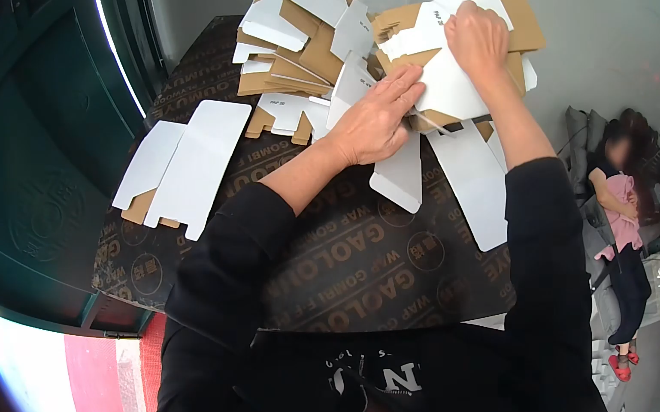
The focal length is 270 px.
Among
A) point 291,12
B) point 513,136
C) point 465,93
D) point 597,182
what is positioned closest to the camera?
point 513,136

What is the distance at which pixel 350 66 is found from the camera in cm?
39.6

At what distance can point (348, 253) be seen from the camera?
36.9 cm

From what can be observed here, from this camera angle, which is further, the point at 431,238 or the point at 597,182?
the point at 597,182

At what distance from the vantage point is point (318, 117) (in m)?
0.445

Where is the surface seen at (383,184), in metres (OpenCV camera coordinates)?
(0.075, -0.030, 0.365)

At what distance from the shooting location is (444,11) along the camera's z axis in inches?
11.22

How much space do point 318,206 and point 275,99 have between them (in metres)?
0.225

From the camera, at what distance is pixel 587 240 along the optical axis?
83.4 centimetres

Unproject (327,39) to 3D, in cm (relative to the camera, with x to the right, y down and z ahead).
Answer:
(-1.2, -28.2, 38.5)

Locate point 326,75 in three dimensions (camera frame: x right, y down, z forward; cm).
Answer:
(-0.9, -20.7, 38.6)

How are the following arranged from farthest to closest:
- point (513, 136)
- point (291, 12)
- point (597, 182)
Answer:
point (597, 182) → point (291, 12) → point (513, 136)

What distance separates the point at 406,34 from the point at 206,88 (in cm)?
40.5

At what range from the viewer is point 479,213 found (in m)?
0.405

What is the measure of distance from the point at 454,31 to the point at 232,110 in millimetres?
379

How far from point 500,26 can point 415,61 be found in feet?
0.445

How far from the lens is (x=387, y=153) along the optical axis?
31.0 cm

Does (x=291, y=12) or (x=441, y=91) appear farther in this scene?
(x=291, y=12)

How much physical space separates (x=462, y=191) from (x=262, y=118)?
374mm

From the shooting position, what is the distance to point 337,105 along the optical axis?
0.360 metres

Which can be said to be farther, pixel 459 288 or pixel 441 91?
pixel 459 288

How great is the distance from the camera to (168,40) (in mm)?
903

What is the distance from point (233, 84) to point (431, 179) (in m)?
0.434
